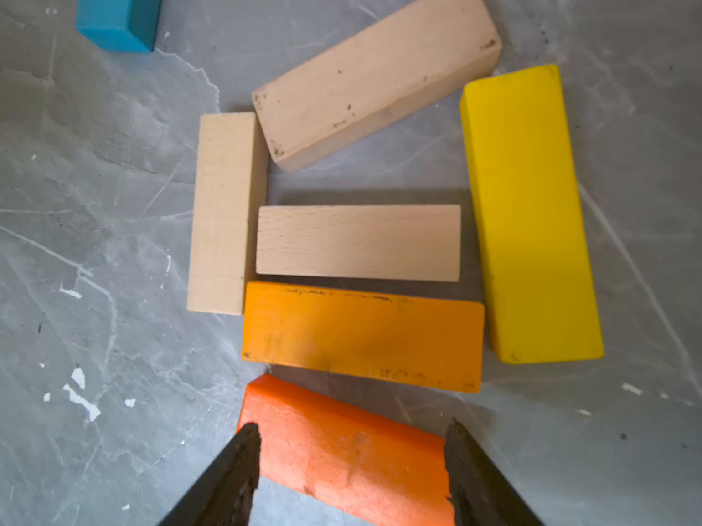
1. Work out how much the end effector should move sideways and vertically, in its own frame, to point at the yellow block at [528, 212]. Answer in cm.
6.0 cm right, 5.7 cm up
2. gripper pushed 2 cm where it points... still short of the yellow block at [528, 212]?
yes
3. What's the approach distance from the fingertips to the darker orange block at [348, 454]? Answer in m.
about 0.006 m
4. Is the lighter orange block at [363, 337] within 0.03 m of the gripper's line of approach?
yes
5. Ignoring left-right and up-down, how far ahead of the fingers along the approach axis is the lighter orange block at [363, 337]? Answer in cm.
about 2.8 cm
